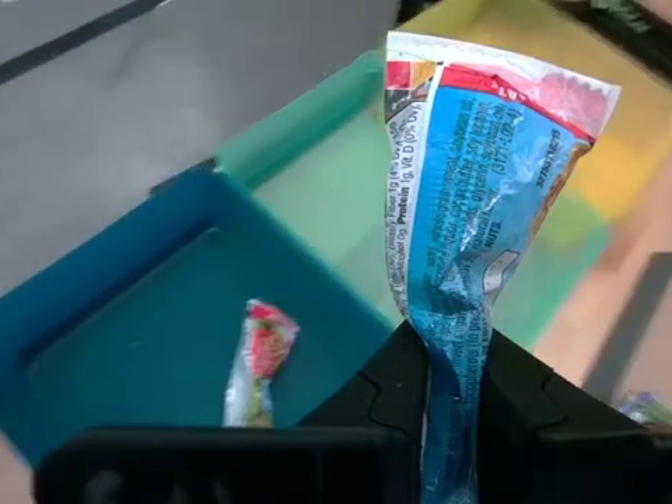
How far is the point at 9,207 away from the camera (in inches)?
51.87

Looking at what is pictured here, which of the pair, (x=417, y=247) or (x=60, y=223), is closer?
(x=417, y=247)

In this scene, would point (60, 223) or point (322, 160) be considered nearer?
point (322, 160)

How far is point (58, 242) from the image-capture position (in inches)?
50.41

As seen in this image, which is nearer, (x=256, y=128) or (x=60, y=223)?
(x=256, y=128)

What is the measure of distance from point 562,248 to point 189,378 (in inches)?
12.53

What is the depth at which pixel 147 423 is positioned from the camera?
0.311m

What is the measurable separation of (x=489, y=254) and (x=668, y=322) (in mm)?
403

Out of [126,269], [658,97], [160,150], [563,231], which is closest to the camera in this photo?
[126,269]

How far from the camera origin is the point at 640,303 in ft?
1.246

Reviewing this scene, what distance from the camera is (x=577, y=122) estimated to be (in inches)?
3.07

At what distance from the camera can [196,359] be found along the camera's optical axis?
1.089 ft

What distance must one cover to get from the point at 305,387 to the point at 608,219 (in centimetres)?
32.5

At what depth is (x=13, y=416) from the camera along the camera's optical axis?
0.264 meters

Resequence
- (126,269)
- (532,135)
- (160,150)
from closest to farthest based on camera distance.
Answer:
(532,135) → (126,269) → (160,150)

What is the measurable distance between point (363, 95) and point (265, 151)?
119 millimetres

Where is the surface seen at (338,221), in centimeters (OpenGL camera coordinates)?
(0.3, 2.6, -39.0)

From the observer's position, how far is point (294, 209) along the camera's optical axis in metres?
0.390

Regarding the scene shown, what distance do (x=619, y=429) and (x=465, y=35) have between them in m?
0.527

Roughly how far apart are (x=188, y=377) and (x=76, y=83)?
1.536 m

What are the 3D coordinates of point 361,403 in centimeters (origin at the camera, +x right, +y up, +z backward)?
(0.4, -2.1, -6.3)

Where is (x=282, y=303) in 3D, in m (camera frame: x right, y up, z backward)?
(-0.040, -0.039, -0.354)

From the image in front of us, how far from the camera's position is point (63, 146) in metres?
1.420
